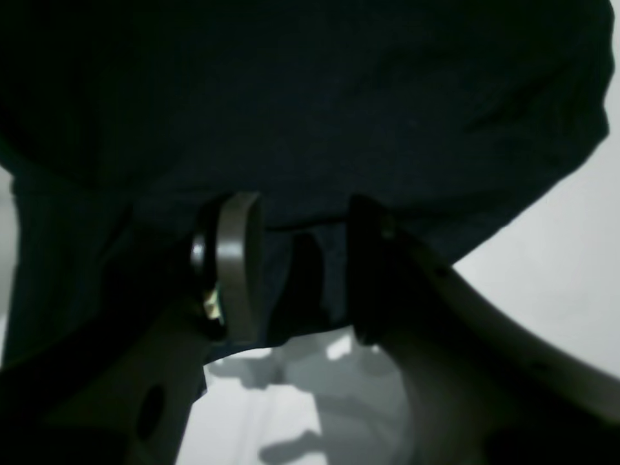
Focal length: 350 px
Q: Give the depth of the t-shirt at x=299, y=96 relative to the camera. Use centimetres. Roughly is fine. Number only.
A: 20
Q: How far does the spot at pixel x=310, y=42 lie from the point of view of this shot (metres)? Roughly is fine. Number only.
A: 0.20
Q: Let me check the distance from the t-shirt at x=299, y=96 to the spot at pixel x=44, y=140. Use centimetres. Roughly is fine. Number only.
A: 16
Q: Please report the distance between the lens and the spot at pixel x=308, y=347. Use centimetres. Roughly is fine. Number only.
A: 22
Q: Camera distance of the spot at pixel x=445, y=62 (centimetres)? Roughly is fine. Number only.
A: 20
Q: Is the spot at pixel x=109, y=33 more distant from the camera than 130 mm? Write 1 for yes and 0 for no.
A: 1
